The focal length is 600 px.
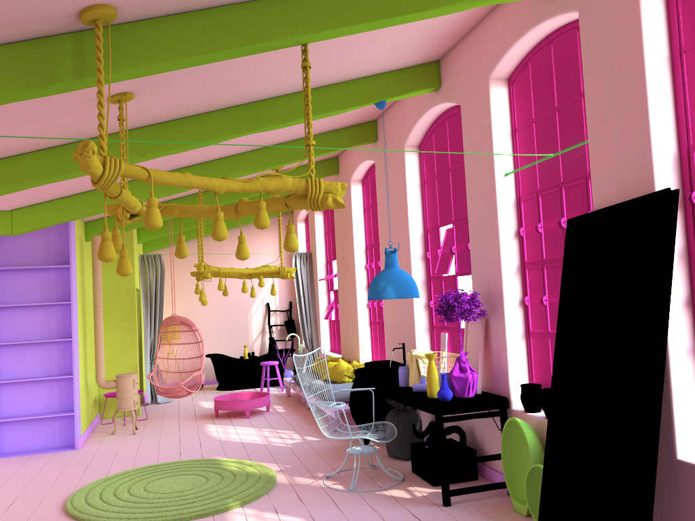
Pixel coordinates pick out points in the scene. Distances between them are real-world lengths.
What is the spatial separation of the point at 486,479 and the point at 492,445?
336 millimetres

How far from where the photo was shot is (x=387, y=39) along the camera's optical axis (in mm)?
5077

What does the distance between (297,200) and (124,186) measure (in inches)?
54.6

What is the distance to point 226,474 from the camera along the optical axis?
19.5ft

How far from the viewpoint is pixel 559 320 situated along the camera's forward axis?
420 cm

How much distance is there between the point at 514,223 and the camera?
5.26 m

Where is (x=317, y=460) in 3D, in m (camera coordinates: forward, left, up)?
(6.50, 0.32, -2.08)

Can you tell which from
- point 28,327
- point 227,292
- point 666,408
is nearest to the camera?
point 666,408

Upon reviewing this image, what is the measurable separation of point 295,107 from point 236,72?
42.0 inches

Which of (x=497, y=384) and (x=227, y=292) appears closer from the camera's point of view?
(x=497, y=384)

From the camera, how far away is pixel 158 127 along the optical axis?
5.39 m

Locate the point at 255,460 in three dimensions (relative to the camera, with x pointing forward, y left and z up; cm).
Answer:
(661, 101, -213)

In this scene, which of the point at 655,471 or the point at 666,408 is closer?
the point at 655,471

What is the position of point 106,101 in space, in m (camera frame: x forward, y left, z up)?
(4.51, 1.81, 1.24)

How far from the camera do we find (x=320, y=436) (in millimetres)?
7635

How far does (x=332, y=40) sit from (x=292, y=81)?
795mm

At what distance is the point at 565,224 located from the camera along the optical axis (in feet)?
15.3

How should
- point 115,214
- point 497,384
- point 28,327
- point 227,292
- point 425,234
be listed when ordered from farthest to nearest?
point 227,292, point 28,327, point 425,234, point 497,384, point 115,214

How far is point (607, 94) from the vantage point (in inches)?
152

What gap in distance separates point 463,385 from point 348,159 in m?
5.23

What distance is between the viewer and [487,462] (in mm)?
5546

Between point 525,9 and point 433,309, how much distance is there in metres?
3.49

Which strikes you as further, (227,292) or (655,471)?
(227,292)
